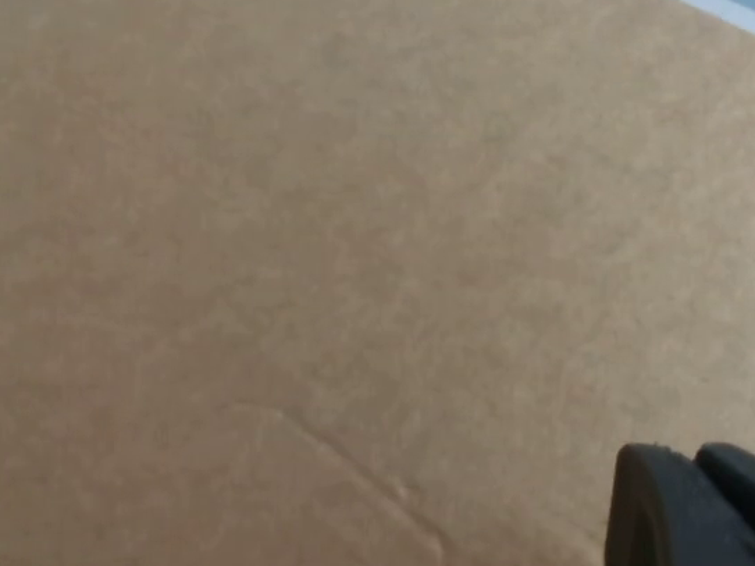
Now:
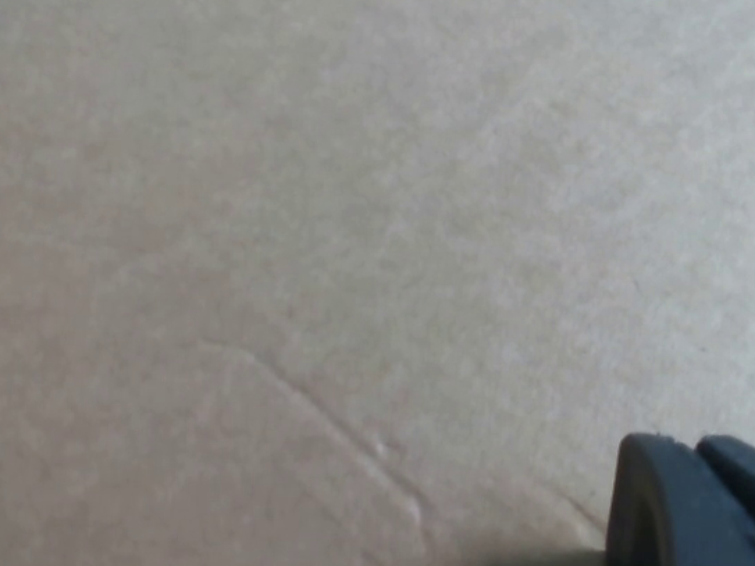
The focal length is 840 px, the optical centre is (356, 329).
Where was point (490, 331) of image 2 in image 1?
[500, 375]
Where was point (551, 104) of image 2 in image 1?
[549, 159]
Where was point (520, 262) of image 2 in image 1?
[526, 308]
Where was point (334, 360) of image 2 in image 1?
[356, 412]
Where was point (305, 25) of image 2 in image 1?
[317, 105]
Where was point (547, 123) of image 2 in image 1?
[546, 176]
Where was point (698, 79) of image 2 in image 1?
[690, 124]
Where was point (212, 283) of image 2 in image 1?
[242, 348]
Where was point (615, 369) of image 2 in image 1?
[621, 403]
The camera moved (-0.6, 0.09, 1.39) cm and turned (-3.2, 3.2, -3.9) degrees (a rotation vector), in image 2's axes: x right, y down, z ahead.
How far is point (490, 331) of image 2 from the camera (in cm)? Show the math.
Same point in image 1: (500, 375)
Lens distortion: small
With the camera's turn undone = (500, 375) rotated by (3.2, -3.2, 3.9) degrees = (450, 336)
Disparity in x = 450 − 490 = -40 px
Pixels from centre = 450 − 356 = 94 px
Depth = (focal length × move right − pixels from centre × move ahead) / disparity = (840 × (-0.6) − 94 × 1.39) / (-40) = (-504 − 130.66) / (-40) = -634.66 / (-40) = 15.9 cm
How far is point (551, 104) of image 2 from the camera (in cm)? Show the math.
Same point in image 1: (549, 159)
Lens distortion: small
With the camera's turn undone = (549, 159) rotated by (3.2, -3.2, 3.9) degrees = (515, 124)
Disparity in x = 515 − 551 = -36 px
Pixels from centre = 515 − 356 = 159 px
Depth = (focal length × move right − pixels from centre × move ahead) / disparity = (840 × (-0.6) − 159 × 1.39) / (-36) = (-504 − 221.01) / (-36) = -725.01 / (-36) = 20.1 cm
